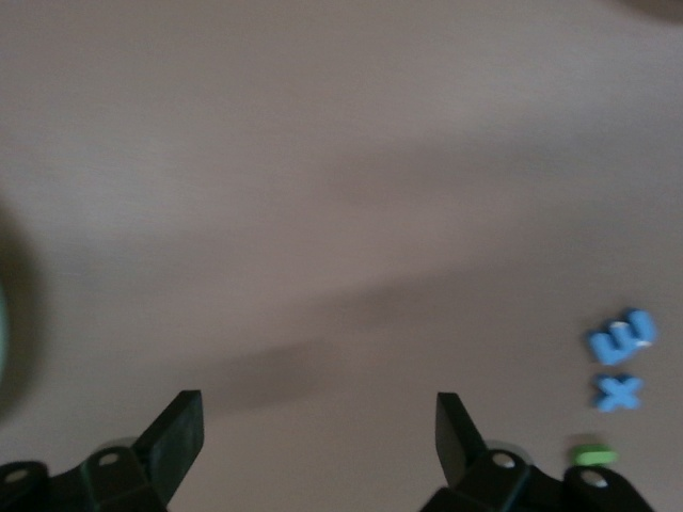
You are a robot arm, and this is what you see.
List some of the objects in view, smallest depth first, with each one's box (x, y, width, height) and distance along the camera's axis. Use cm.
- blue letter X: [594, 374, 48, 38], 26.6 cm
- green plastic piece: [572, 444, 46, 22], 27.4 cm

